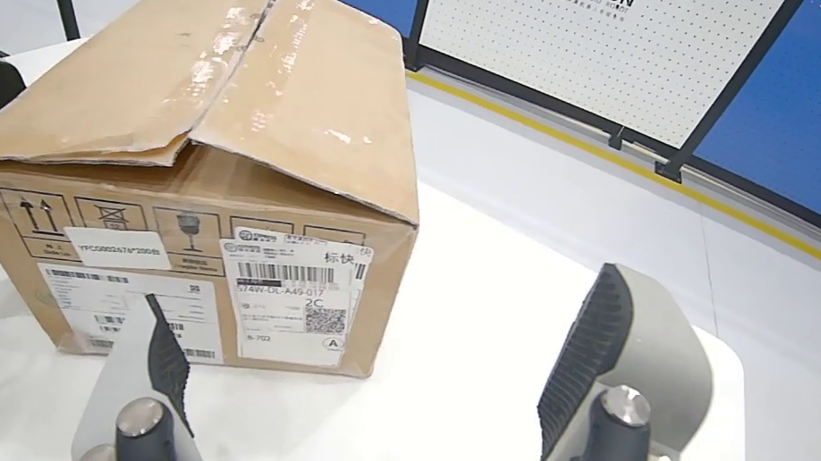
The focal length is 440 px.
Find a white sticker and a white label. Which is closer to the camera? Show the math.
White sticker: at (101, 247), depth ≈ 24.4 cm
White label: at (93, 299), depth ≈ 27.6 cm
Depths: 24.4 < 27.6
Closer to the camera: white sticker
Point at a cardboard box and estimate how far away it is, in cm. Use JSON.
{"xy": [196, 184], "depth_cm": 22.7}
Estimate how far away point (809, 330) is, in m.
1.504
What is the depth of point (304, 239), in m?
0.243
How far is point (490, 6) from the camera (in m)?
2.139
